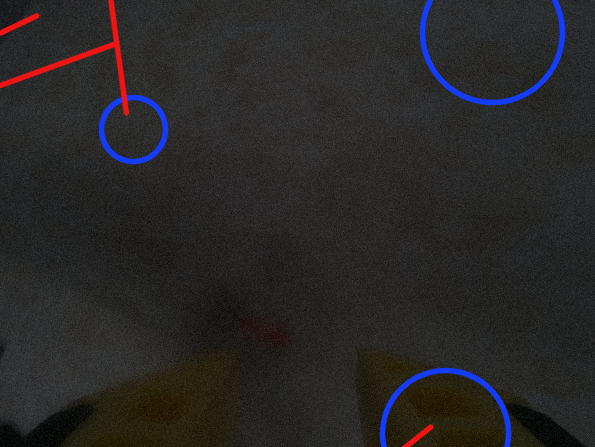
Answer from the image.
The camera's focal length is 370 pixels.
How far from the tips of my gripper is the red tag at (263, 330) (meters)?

0.176 m

